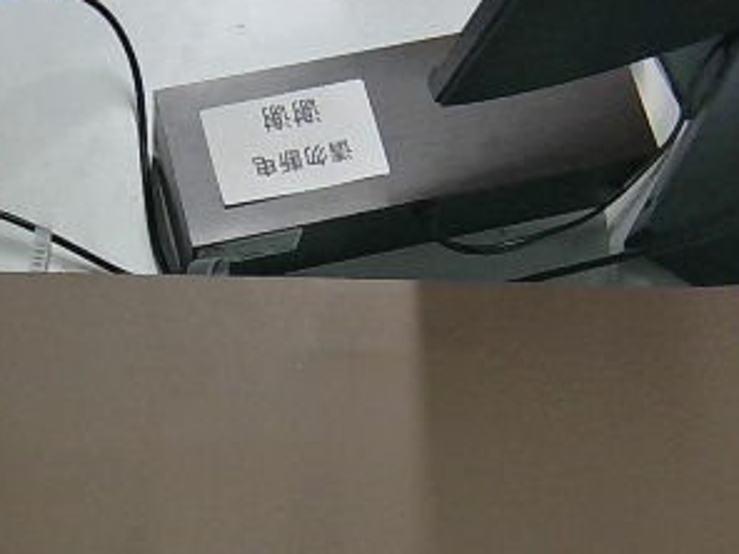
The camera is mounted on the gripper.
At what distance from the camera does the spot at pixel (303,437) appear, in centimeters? 46.5
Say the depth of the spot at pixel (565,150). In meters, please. 0.569
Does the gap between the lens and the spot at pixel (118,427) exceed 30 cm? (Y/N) Y
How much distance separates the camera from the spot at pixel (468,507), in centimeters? 46.8
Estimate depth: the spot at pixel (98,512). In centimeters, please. 44.0
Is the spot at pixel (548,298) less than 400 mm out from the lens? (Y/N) N
